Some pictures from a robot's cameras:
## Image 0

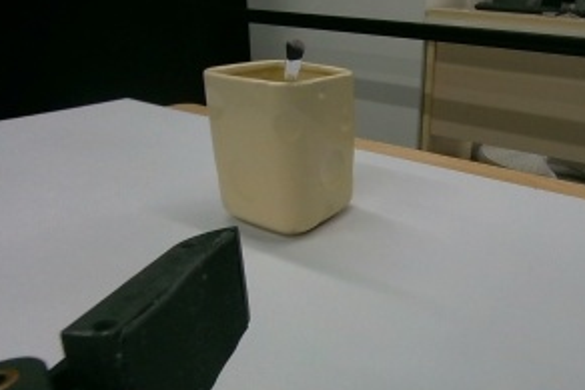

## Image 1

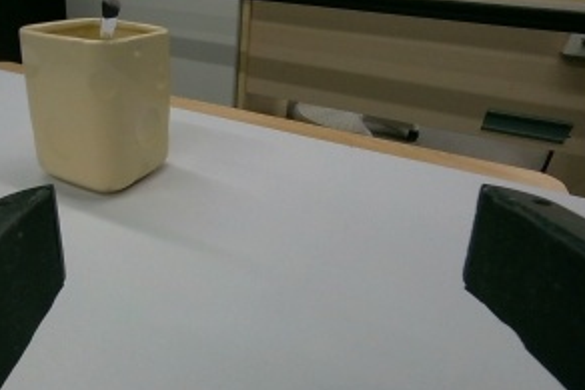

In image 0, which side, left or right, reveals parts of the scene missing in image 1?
left

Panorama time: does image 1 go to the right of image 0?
yes

